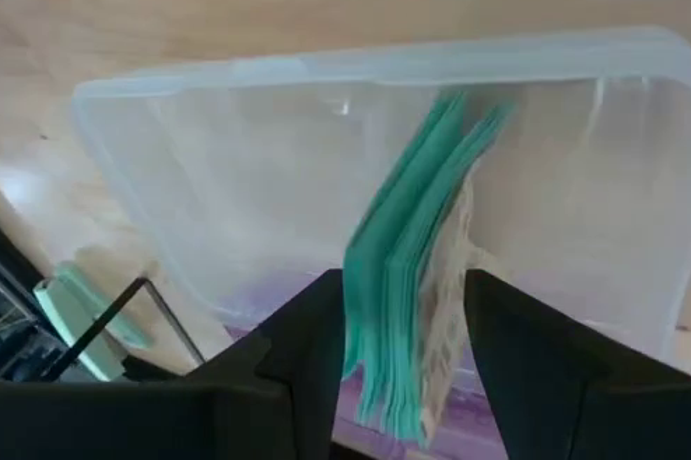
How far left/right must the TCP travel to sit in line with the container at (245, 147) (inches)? Probably 2.5 in to the left.
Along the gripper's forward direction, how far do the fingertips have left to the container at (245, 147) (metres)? 0.101 m in the pointing direction.
